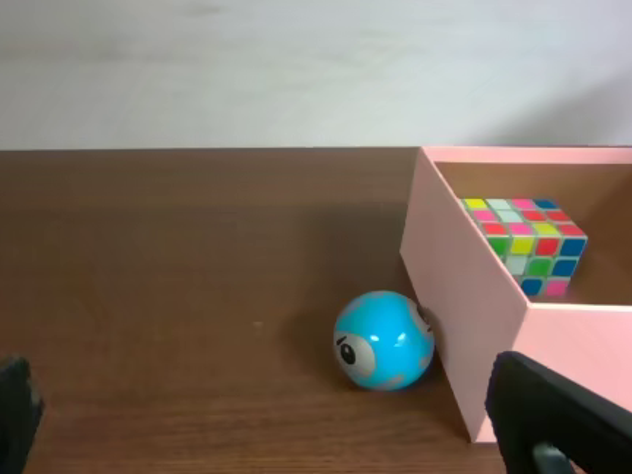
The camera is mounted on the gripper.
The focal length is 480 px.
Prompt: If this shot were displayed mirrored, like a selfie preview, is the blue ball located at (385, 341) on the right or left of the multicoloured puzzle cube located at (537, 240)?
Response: Right

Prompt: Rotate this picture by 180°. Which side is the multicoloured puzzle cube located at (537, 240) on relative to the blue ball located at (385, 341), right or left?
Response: Left

